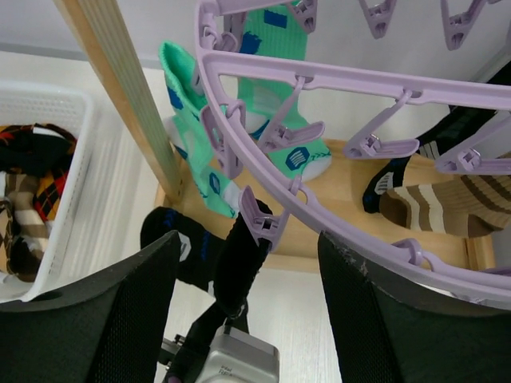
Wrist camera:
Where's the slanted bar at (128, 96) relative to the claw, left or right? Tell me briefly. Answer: The slanted bar at (128, 96) is positioned to the gripper's left.
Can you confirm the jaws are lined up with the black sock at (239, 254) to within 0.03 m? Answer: nope
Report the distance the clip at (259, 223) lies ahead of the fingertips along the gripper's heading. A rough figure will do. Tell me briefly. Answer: To be level with the clip at (259, 223), the gripper must still advance 0.03 m.
